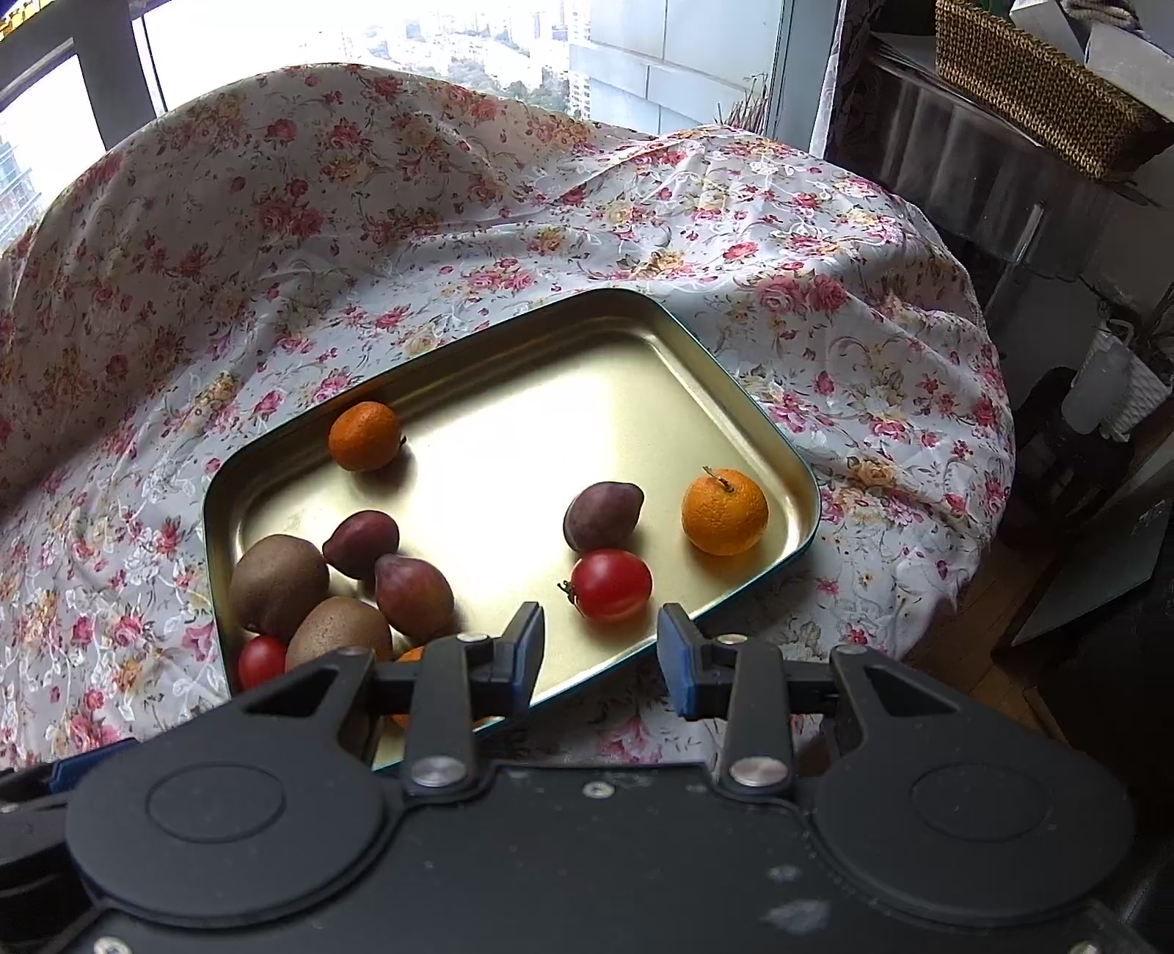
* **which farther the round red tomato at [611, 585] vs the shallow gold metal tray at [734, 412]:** shallow gold metal tray
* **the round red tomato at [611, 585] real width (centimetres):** 3.6
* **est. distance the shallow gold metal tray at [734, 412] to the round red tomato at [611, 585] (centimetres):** 12.6
